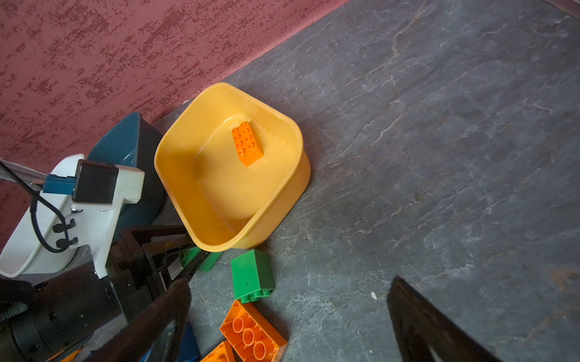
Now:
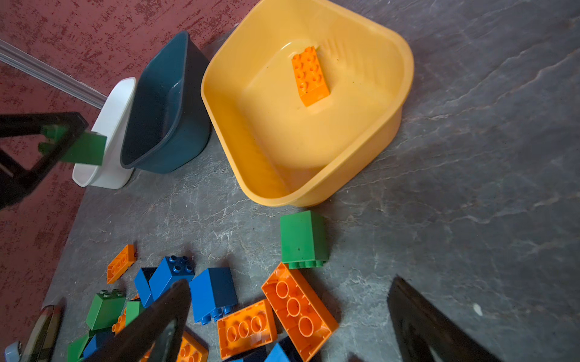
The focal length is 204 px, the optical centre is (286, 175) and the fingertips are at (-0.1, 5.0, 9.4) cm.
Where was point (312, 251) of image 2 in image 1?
[257, 282]
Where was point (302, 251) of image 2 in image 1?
[250, 284]
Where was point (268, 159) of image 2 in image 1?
[219, 213]
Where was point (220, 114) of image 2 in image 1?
[173, 180]
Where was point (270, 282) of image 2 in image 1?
[228, 322]
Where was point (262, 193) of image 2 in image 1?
[212, 242]
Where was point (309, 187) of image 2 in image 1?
[247, 228]
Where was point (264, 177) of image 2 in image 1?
[214, 228]
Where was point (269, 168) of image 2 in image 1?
[219, 220]
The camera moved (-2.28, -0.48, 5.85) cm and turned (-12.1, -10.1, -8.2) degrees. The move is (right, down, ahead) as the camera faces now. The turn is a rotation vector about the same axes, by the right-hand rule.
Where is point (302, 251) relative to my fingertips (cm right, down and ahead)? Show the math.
Same point in image 1: (250, 284)
Lens distortion: small
With the camera's turn undone = (250, 284) rotated by (12.1, 10.1, 8.2) degrees = (277, 229)
Disparity in x = 277 - 302 = -25 px
Pixels from centre = 277 - 286 = -9 px
Depth = (focal length · move right - pixels from centre · move ahead) / disparity = (204 · (-2.28) - (-9) · 5.85) / (-25) = (-465.12 - (-52.65)) / (-25) = -412.47 / (-25) = 16.5 cm
Right of the camera ≈ 1.3 cm
Down from the camera ≈ 5.8 cm
Offset = (right, down, depth) - fingertips = (1.3, 5.8, 16.5) - (-0.1, 5.0, 9.4) = (1.4, 0.8, 7.1) cm
Would the fingertips close on that exact spot? no
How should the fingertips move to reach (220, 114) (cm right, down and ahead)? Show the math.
Same point in image 1: (173, 180)
Lens distortion: small, but non-square pixels can throw off triangulation
Estimated depth ≈ 25.4 cm
Right of the camera ≈ -8.2 cm
Down from the camera ≈ -7.1 cm
Offset = (right, down, depth) - fingertips = (-8.2, -7.1, 25.4) - (-0.1, 5.0, 9.4) = (-8.1, -12.1, 16.0) cm
Would the fingertips close on that exact spot? no
